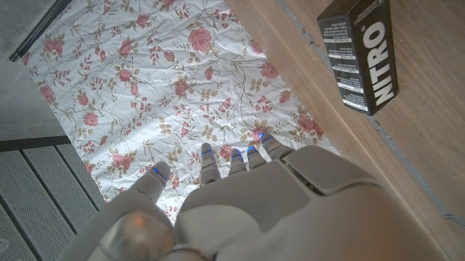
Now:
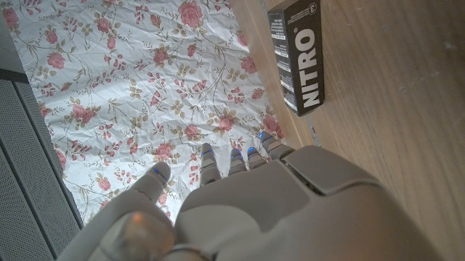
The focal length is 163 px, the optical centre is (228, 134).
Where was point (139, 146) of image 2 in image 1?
[180, 179]
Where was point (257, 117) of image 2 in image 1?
[291, 120]
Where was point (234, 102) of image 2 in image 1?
[263, 112]
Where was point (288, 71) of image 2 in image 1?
[353, 73]
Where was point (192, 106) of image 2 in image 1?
[222, 127]
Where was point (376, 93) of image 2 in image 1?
out of view
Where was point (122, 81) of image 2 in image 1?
[151, 121]
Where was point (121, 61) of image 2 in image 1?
[146, 103]
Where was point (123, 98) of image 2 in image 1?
[155, 137]
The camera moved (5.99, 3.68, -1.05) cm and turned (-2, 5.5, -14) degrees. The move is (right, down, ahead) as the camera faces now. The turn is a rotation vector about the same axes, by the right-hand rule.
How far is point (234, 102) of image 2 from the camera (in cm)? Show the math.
Same point in image 1: (263, 112)
Lens distortion: small
With the camera's turn undone = (263, 112) rotated by (2, -5.5, 14) degrees = (252, 114)
Disparity in x = 252 − 234 = 18 px
Pixels from centre = 252 − 228 = 24 px
Depth = (focal length × move right − pixels from centre × move ahead) / disparity = (163 × 5.99 − 24 × (-1.05)) / 18 = (976.37 − (-25.2)) / 18 = 1001.57 / 18 = 55.6 cm
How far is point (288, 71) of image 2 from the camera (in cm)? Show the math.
Same point in image 1: (353, 73)
Lens distortion: small, but non-square pixels can throw off triangulation
Estimated depth ≈ 20.7 cm
